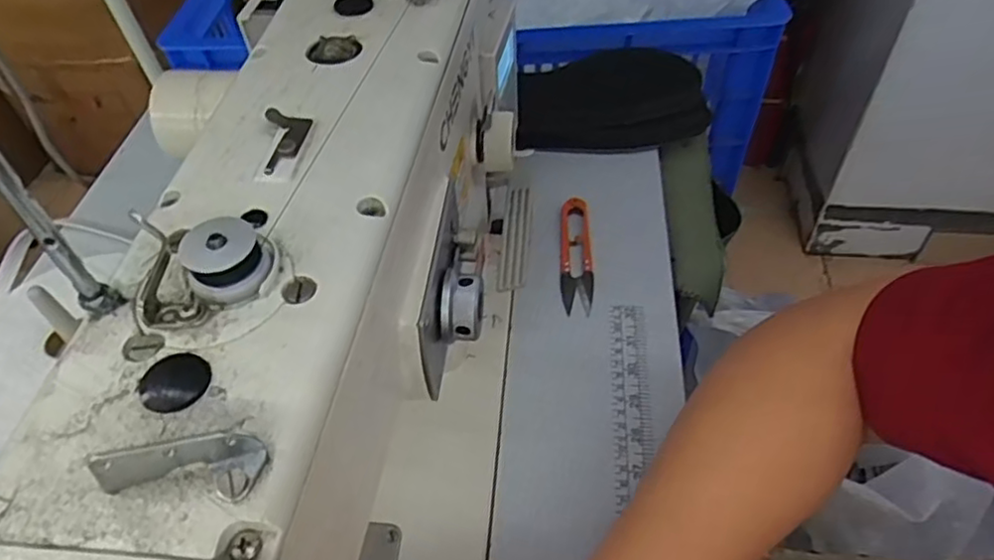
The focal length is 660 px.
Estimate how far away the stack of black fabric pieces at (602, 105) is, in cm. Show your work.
Edge pixels: (517, 105), (708, 105)
Actual size: about 19.0 cm
Apparent size = 708 - 517 = 191 px
Depth = focal length * actual size / apparent size = 660 * 19.0 / 191 = 65.7 cm
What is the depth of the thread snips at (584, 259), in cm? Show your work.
Edge pixels: (569, 198), (569, 315)
Actual size: about 9.6 cm
Apparent size = 315 - 198 = 117 px
Depth = focal length * actual size / apparent size = 660 * 9.6 / 117 = 54.2 cm
